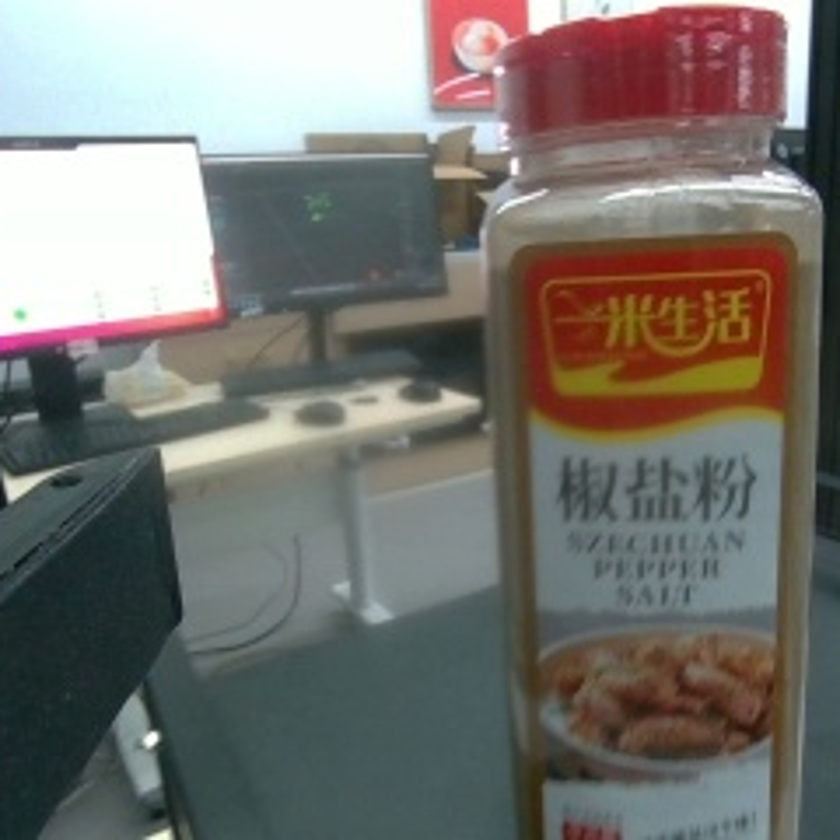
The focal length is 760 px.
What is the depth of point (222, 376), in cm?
169.9
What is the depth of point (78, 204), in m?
1.30
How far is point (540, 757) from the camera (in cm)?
17.8
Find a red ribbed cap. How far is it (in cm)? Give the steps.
Pixel: (684, 61)
Opposite edges: (499, 78), (785, 58)
Span in the image = √((785 − 499)² + (78 − 58)²) = 287 px
Physical span ≈ 5.8 cm
Distance from the camera = focal length × physical span / span in the image = 760 × 5.8 / 287 = 15.4 cm
